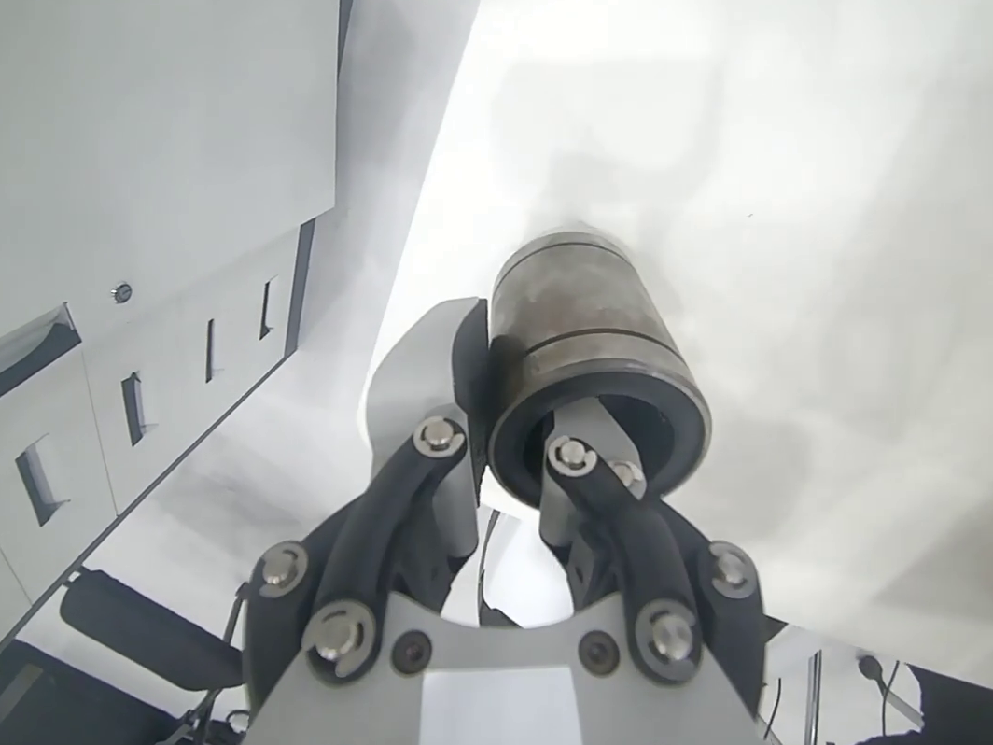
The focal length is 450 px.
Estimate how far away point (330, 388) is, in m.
1.050
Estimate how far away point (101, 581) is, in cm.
100.8
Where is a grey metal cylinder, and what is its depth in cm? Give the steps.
Location: (585, 342)
Opposite edges: (487, 373), (683, 358)
Size in pixels = sqrt((683 - 487)^2 + (373 - 358)^2) = 197 px
Actual size ≈ 4.8 cm
Depth = focal length * actual size / size in pixels = 450 * 4.8 / 197 = 11.0 cm
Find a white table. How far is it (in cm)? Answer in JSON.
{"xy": [790, 89], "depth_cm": 12.7}
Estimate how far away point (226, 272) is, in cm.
63.5
